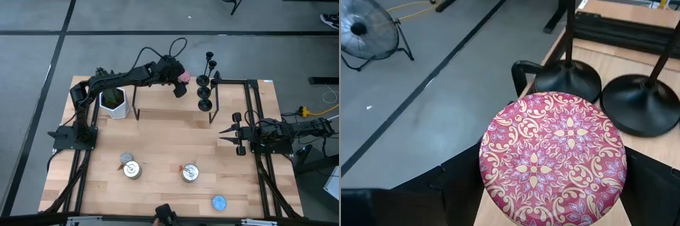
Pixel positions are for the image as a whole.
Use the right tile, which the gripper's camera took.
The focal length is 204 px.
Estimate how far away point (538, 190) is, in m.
0.078
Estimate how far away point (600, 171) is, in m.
0.080
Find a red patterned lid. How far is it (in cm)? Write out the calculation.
Pixel: (553, 156)
Edge pixels: (479, 158), (625, 158)
Apparent span = 625 - 479 = 146 px
Actual span: about 6.0 cm
Distance from the camera = focal length * actual span / apparent span = 204 * 6.0 / 146 = 8.4 cm
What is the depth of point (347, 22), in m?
1.674
